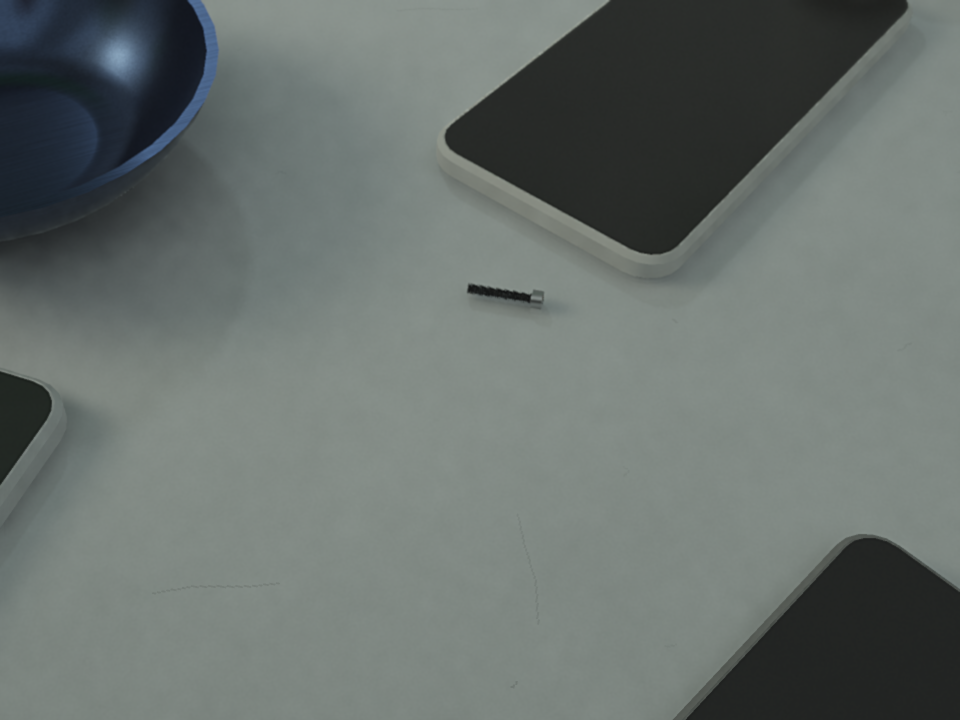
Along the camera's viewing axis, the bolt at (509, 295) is 317 mm out.
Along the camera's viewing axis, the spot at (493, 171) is 339 mm out.
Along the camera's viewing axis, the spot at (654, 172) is 343 mm out.
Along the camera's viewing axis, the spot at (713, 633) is 262 mm out.
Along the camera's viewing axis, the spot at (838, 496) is 287 mm out.
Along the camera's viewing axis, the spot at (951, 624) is 257 mm out.
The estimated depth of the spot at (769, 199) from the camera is 351 mm.
